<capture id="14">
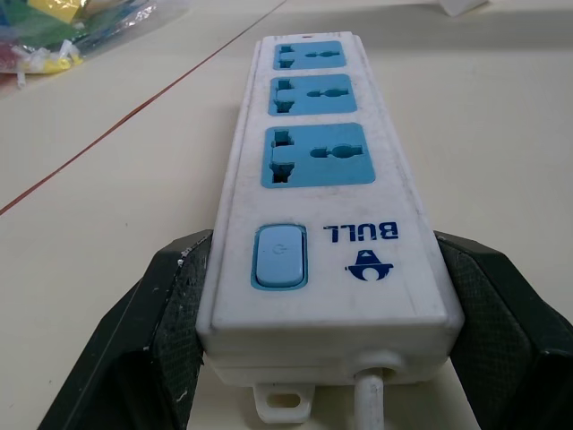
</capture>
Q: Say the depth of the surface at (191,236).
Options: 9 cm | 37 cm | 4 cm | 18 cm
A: 9 cm
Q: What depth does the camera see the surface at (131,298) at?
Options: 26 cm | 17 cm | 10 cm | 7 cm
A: 7 cm
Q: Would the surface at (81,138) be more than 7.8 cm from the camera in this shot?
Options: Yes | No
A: Yes
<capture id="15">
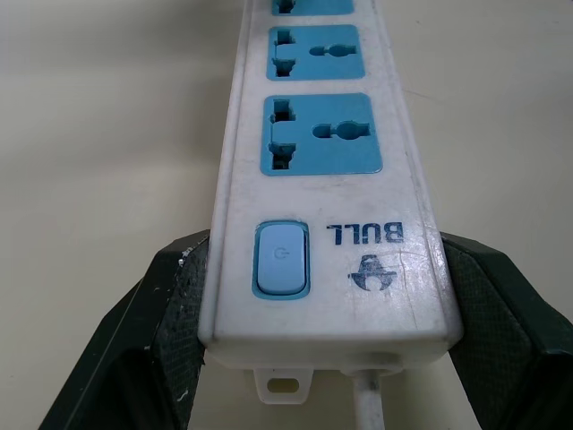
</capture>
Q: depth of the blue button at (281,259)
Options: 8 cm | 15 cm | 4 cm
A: 8 cm
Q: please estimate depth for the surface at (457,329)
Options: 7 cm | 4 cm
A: 7 cm
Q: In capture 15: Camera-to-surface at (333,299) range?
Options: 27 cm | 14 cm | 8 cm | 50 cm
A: 8 cm
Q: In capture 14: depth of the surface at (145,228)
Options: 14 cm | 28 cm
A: 14 cm
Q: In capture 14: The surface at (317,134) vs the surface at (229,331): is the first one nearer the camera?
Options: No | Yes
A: No
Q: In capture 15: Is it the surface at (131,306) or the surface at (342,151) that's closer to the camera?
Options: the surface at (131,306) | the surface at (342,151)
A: the surface at (131,306)
